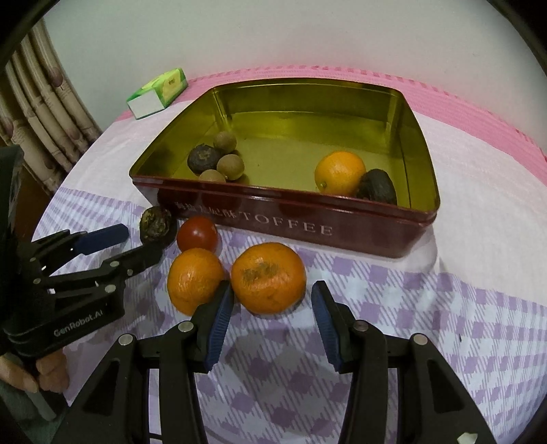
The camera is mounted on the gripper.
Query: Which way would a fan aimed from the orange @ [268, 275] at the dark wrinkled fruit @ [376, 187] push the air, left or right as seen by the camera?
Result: right
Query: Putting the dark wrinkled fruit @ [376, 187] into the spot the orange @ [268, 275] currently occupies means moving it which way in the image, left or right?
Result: left
